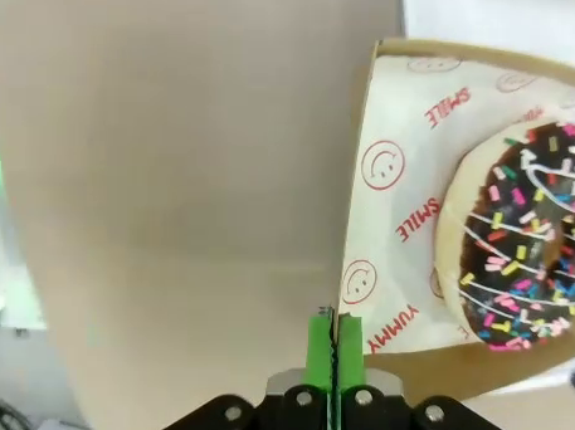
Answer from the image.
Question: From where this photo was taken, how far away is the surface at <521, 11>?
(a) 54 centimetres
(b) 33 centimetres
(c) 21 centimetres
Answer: c

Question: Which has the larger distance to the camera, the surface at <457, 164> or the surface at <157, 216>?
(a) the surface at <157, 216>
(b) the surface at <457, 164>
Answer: a

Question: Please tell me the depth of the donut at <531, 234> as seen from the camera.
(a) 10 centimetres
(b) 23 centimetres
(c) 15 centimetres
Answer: c

